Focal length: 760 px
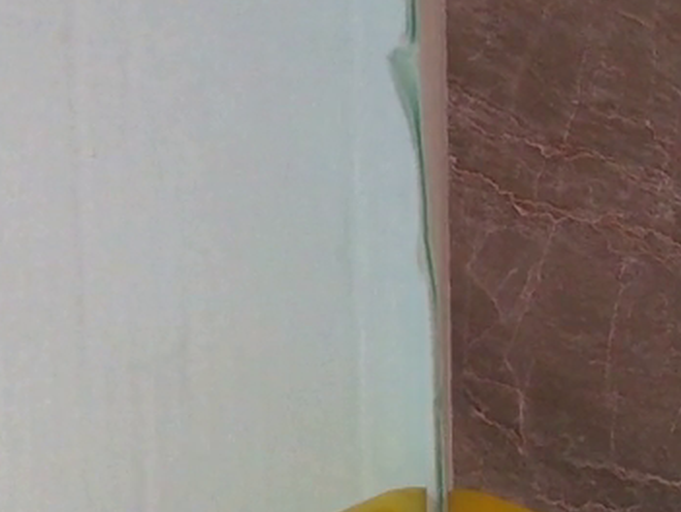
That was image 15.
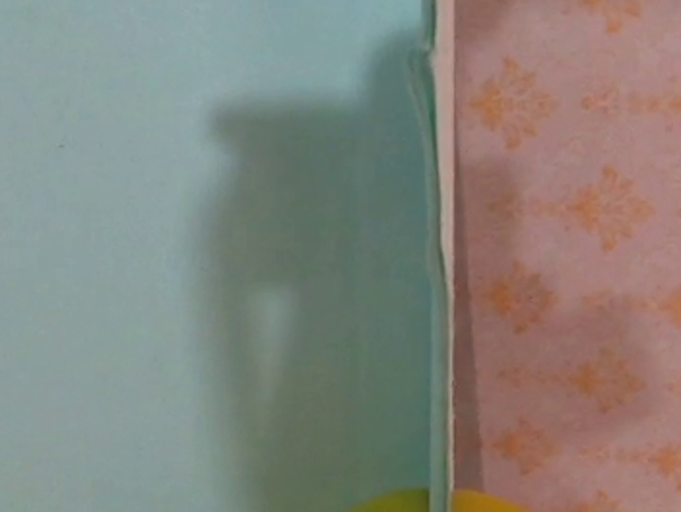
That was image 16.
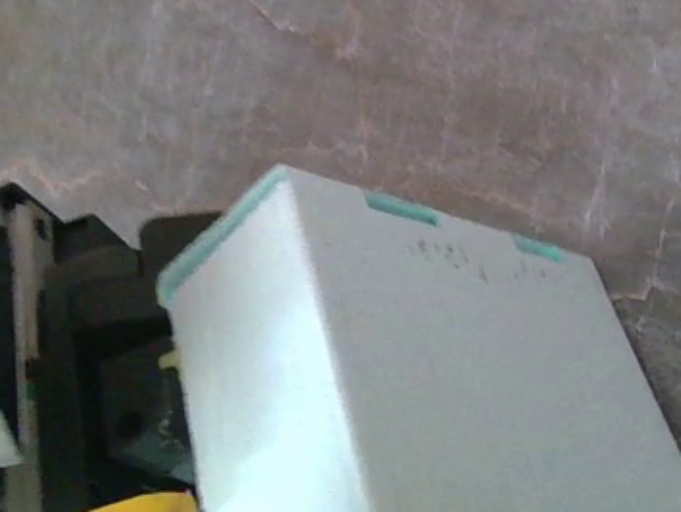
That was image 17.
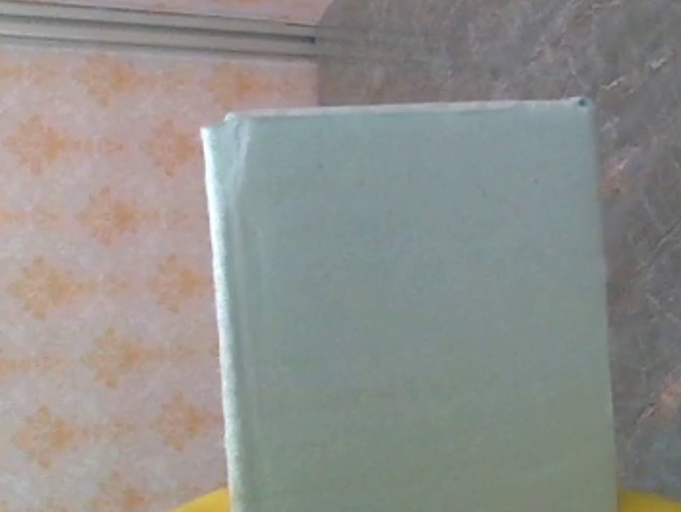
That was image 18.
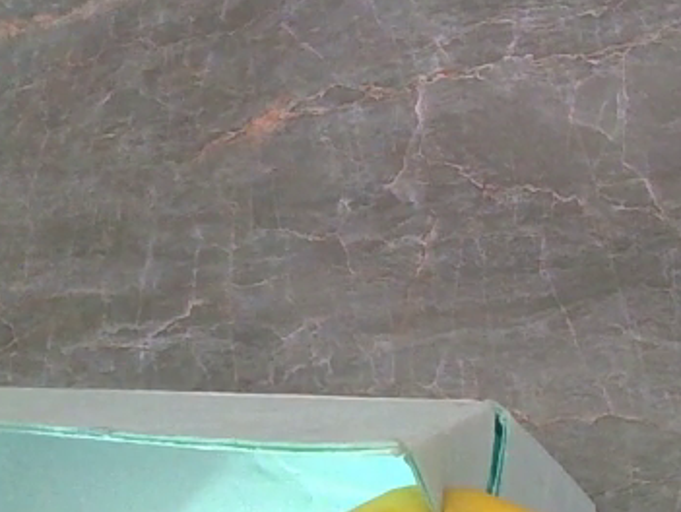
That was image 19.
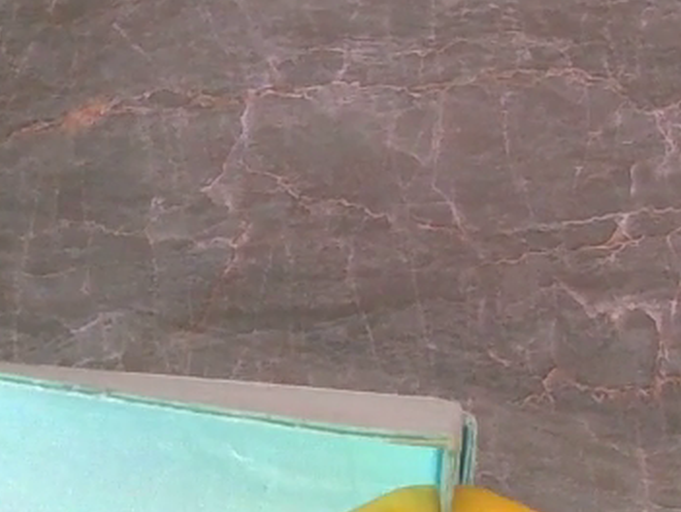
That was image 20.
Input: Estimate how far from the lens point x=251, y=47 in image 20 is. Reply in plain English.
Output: It's about 11.6 inches away.
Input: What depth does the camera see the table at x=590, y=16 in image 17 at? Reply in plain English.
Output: The camera is 7.6 inches from the table at x=590, y=16 in image 17.
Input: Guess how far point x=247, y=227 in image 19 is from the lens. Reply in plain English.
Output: 10.9 inches or so.
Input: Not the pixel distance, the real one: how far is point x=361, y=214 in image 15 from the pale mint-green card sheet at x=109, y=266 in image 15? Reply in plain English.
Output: They're about 1.5 inches apart.
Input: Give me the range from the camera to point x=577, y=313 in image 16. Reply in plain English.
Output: About 20.6 inches.
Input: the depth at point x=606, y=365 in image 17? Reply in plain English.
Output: The depth is 6.5 inches.
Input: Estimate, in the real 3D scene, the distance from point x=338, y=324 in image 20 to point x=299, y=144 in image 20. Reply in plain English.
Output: About 2.8 inches apart.
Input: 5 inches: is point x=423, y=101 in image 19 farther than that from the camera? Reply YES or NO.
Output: YES
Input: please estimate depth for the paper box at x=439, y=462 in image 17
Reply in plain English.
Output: I'd estimate 4.5 inches.
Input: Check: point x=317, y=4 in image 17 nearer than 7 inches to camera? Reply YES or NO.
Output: NO
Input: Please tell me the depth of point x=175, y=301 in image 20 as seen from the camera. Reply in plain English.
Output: 9.8 inches, roughly.
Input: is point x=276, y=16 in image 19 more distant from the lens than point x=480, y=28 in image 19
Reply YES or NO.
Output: YES
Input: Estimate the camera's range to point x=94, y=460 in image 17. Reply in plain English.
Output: About 6.1 inches.
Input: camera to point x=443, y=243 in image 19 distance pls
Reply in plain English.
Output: It's 9.5 inches away.
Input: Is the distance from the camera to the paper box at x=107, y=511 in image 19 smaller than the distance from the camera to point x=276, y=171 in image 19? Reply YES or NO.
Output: YES
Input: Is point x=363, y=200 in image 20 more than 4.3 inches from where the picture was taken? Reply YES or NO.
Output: YES
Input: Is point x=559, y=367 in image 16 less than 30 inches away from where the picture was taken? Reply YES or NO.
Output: YES
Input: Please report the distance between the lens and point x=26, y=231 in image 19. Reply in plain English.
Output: 12.7 inches, roughly.
